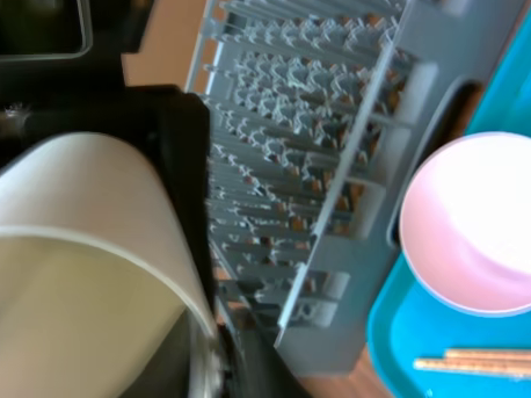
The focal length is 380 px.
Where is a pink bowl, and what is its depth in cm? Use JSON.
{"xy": [495, 216], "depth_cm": 27.7}
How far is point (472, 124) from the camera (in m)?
0.297
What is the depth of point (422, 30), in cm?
27.4
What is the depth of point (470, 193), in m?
0.289
